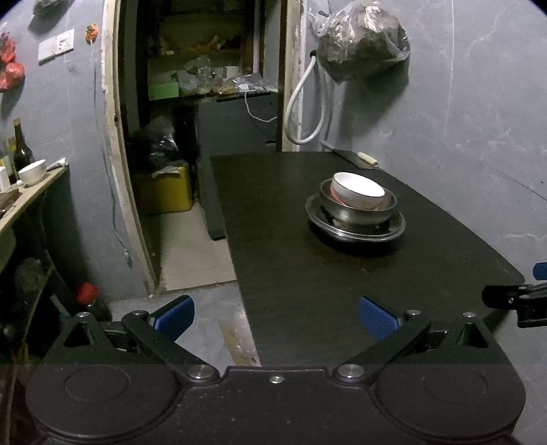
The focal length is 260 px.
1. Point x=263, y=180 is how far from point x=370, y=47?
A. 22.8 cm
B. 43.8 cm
B
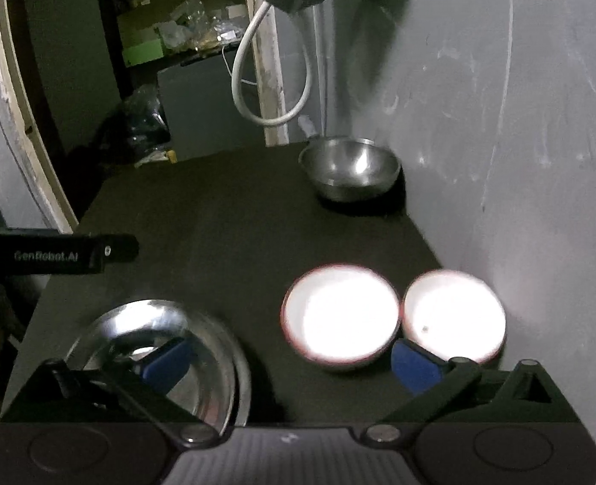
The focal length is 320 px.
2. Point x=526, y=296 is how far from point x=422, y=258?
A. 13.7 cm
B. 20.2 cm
A
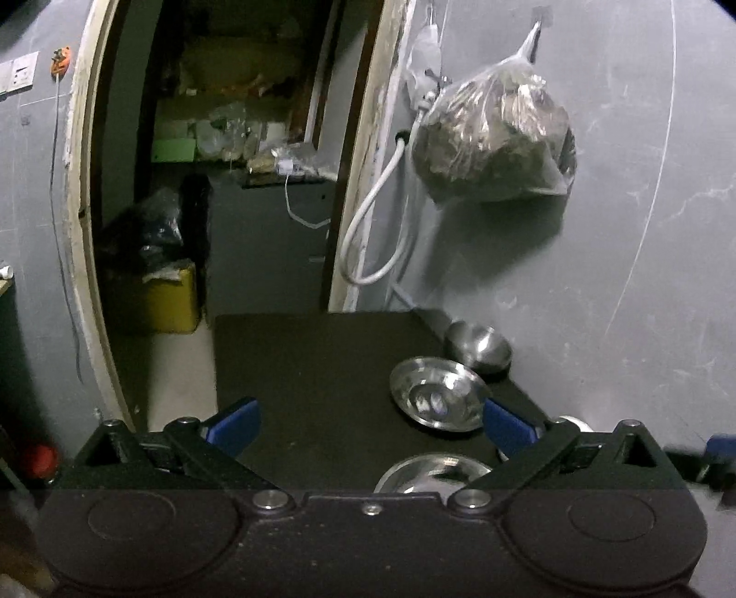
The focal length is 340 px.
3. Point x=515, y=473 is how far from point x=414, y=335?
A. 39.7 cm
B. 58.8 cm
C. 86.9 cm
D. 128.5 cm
B
